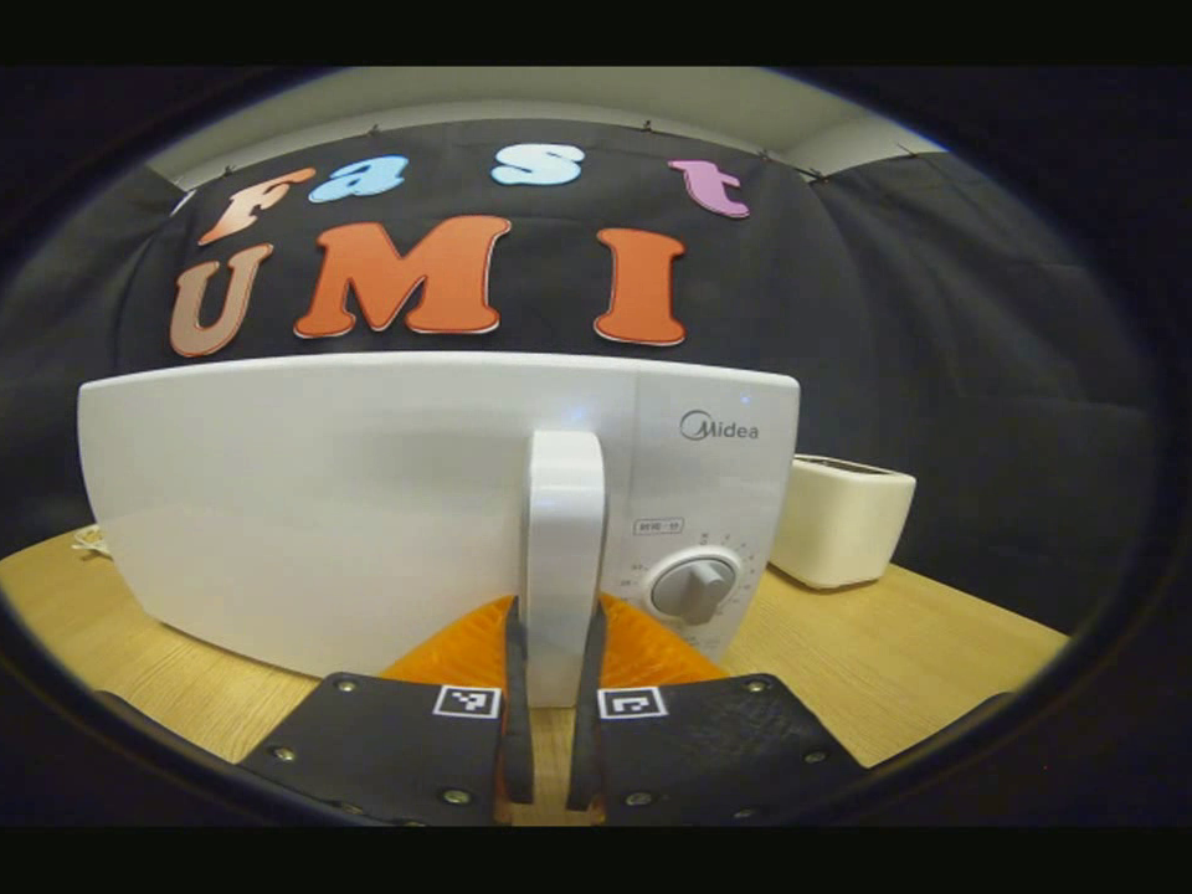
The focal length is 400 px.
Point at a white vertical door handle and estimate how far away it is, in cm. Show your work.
Position in the image: (565, 522)
Endpoints: (523, 566), (600, 572)
Apparent size = sqrt((600 - 523)^2 + (572 - 566)^2) = 77 px
Real size: about 2.4 cm
Distance from the camera = focal length * real size / apparent size = 400 * 2.4 / 77 = 12.5 cm
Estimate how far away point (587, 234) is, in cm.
61.2
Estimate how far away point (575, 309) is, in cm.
63.0
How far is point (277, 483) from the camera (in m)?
0.14
